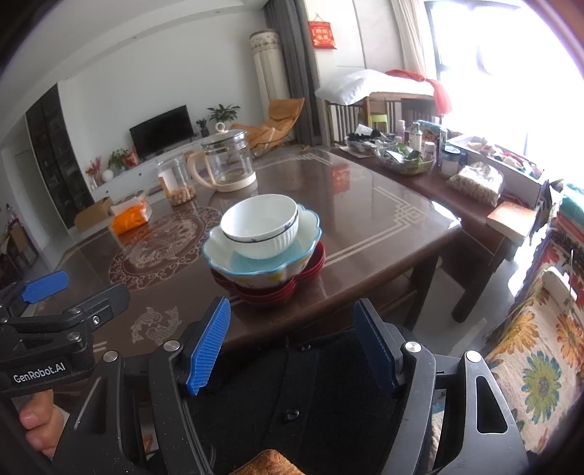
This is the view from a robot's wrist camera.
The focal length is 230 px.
Question: Can you tell how far point (411, 250) is from the camera? Answer in feet.
Answer: 1.2 feet

Question: Say which is more distant from the camera: point (144, 384) or point (295, 107).
Answer: point (295, 107)

Question: Order point (310, 298) and point (194, 69) by distance to the camera: which is closest?
Answer: point (310, 298)

Question: How far is point (144, 384) located from point (295, 107)? Answer in feet.
Answer: 8.3 feet

